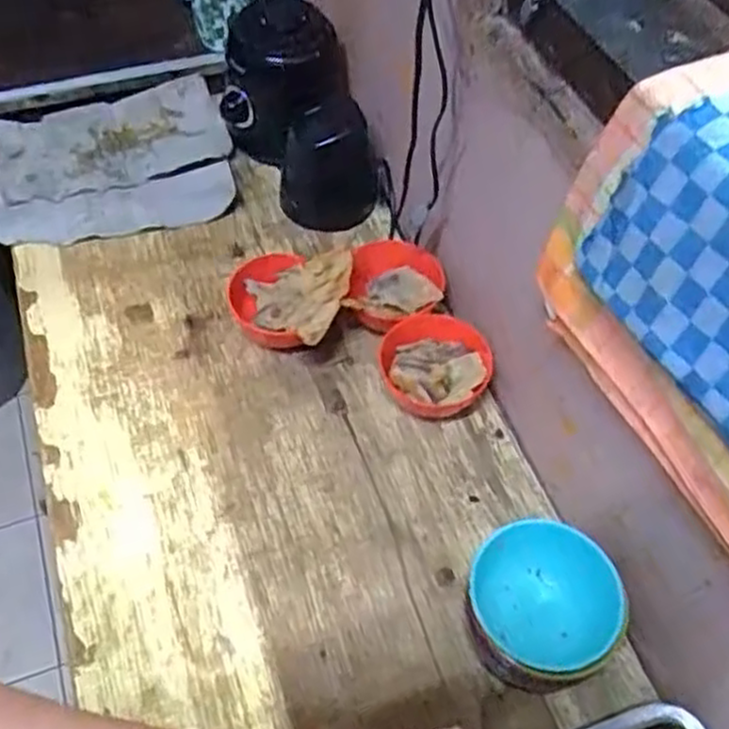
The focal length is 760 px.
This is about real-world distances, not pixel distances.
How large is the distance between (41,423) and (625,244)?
564mm

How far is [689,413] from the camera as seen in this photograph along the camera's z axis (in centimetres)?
46.1

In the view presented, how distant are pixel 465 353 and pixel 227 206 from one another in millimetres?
360

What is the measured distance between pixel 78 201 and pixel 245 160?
0.212m

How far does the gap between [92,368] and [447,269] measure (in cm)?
38.9

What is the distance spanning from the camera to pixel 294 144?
93.8 cm

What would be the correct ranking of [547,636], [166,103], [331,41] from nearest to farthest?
[547,636]
[331,41]
[166,103]

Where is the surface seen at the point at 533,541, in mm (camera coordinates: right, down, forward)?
(137, 143, 612)

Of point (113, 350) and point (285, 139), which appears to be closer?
point (113, 350)

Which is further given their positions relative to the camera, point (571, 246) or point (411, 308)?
point (411, 308)

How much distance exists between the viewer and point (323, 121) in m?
0.892

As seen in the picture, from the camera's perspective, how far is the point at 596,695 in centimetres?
62.4

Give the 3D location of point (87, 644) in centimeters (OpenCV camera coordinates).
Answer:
(-22.8, 23.1, 62.3)

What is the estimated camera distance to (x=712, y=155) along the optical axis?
0.429 metres

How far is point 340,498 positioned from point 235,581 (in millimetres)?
124

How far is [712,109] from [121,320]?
0.613 metres

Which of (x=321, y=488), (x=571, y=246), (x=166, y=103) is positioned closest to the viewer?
(x=571, y=246)

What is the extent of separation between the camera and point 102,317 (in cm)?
82.5

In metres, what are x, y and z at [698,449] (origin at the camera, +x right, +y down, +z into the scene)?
(0.204, 0.052, 0.463)

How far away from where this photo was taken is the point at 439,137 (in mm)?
731

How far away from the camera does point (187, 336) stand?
813 mm

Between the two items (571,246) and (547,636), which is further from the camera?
(547,636)

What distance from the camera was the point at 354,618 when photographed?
0.653 meters
